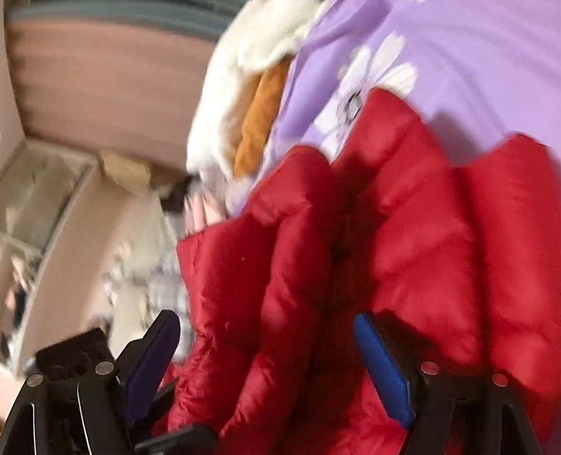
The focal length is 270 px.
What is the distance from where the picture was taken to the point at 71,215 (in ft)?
4.602

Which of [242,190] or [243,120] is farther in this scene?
[242,190]

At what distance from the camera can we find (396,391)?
0.067 meters

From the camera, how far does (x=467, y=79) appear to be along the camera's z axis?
0.476 ft

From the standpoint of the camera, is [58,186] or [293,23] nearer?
[293,23]

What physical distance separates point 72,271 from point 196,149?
1483mm

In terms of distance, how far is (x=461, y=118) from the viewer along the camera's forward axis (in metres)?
0.151

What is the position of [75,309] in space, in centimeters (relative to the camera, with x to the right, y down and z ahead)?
(-132.4, 51.5, 131.6)

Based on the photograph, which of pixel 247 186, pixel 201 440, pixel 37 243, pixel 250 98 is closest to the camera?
pixel 201 440

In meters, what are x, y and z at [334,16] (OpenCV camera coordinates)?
(0.085, -0.315, 0.306)

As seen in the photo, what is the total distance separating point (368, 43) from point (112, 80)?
1.477 metres

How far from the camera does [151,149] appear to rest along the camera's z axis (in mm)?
1649

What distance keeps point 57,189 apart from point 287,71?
187.9cm

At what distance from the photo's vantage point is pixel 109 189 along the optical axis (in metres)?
1.778

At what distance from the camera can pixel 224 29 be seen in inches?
38.77

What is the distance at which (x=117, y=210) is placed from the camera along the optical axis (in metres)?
1.736

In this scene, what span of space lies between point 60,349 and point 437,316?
0.235 m
